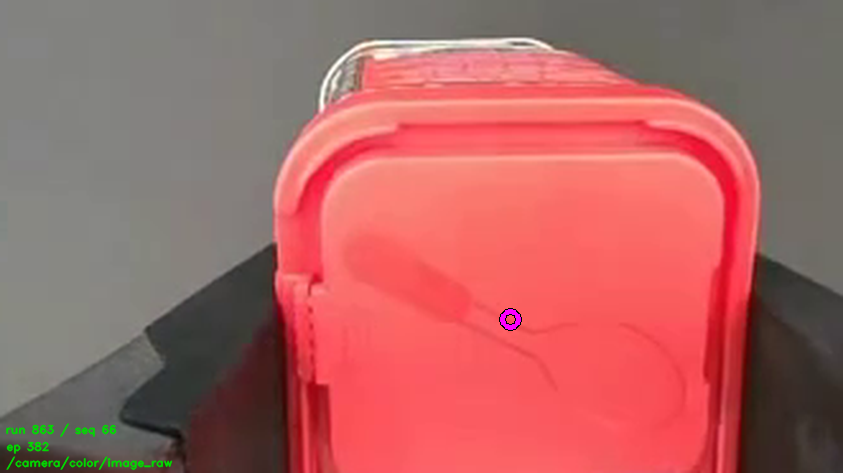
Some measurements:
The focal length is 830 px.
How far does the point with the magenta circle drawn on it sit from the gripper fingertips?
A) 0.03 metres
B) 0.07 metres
A
